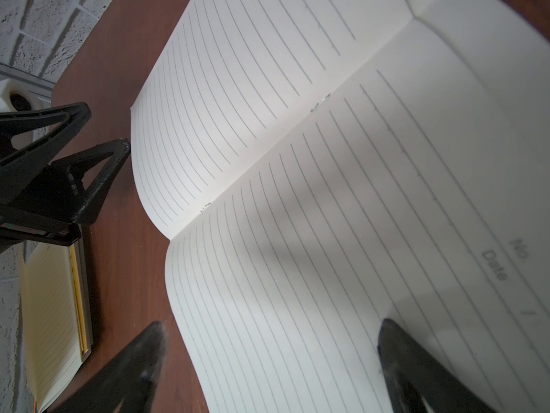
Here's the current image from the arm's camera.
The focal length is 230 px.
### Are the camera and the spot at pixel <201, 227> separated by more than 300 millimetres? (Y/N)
N

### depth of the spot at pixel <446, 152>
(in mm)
Close to 85 millimetres.

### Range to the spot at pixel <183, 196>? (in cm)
That's 17.3 centimetres.

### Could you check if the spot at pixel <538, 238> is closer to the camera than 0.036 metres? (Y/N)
N

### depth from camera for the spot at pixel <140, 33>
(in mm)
Estimated at 245 millimetres.

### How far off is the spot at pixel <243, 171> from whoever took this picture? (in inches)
5.8 inches or so.

